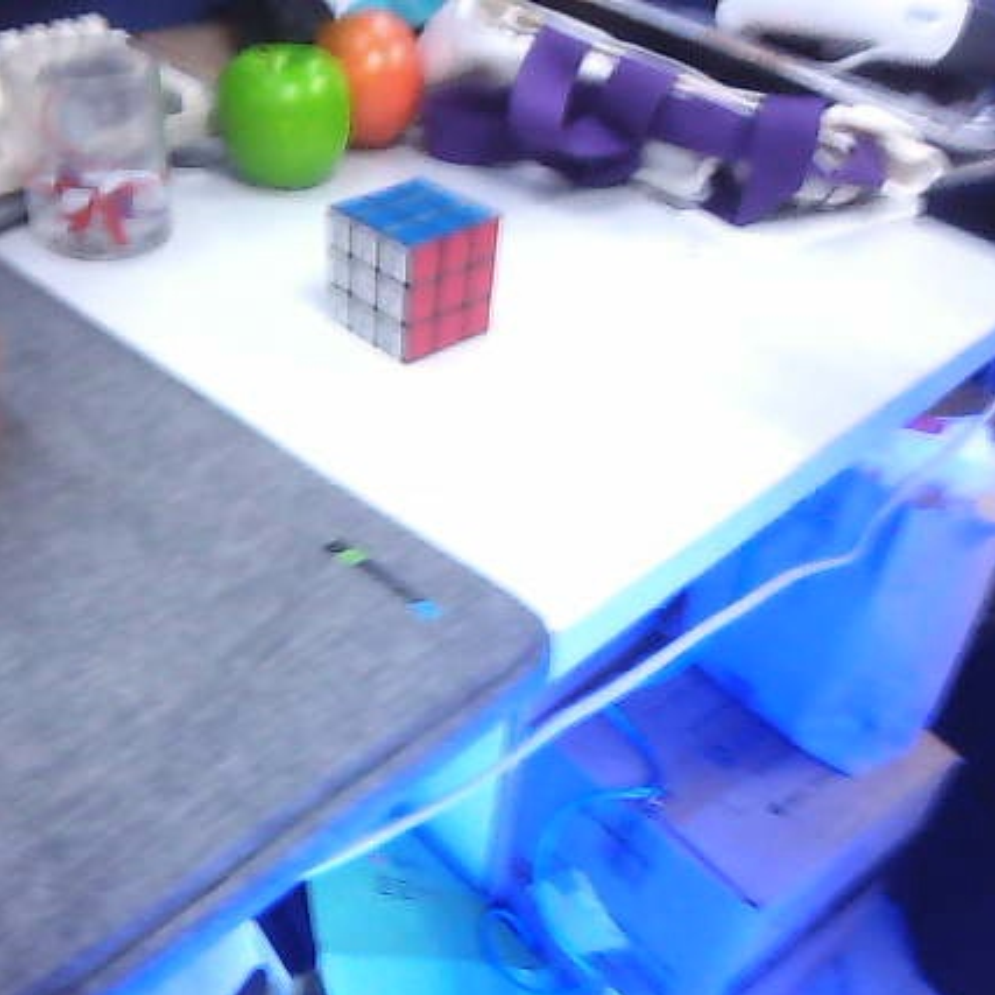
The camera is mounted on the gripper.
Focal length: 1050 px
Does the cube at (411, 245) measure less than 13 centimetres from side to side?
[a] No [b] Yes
[b]

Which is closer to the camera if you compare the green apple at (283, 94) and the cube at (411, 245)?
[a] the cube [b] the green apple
[a]

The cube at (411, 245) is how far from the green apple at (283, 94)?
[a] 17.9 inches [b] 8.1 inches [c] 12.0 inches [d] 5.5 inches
[b]

